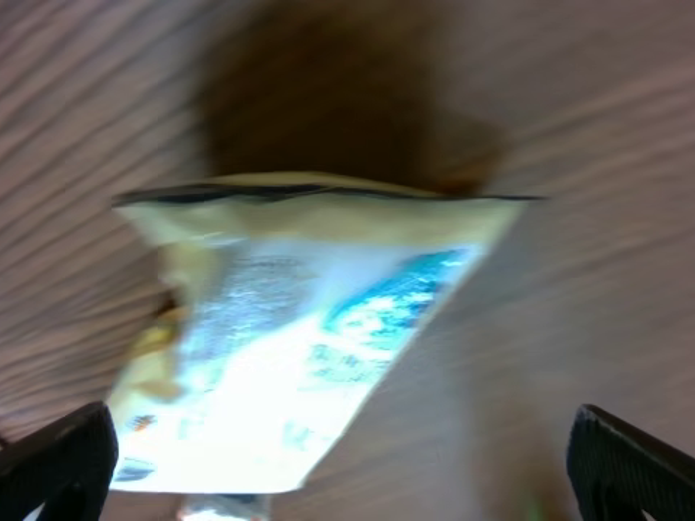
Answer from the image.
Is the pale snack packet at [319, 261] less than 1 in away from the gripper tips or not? no
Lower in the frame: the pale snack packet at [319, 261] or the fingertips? the fingertips
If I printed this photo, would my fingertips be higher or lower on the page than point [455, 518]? higher
